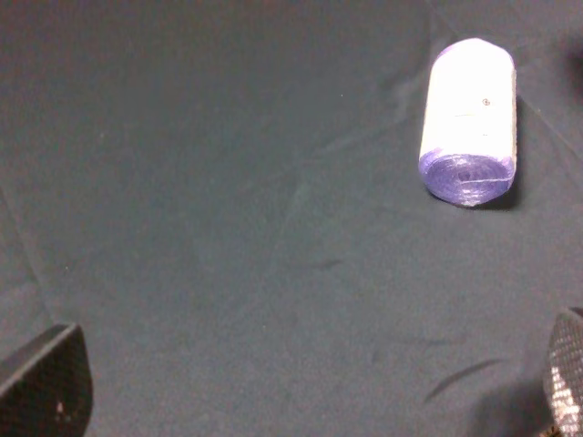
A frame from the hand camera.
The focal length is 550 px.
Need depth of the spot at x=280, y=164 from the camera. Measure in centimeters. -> 43.6 cm.
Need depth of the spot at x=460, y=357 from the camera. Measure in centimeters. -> 36.3 cm.
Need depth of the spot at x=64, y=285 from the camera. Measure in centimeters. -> 37.5 cm.
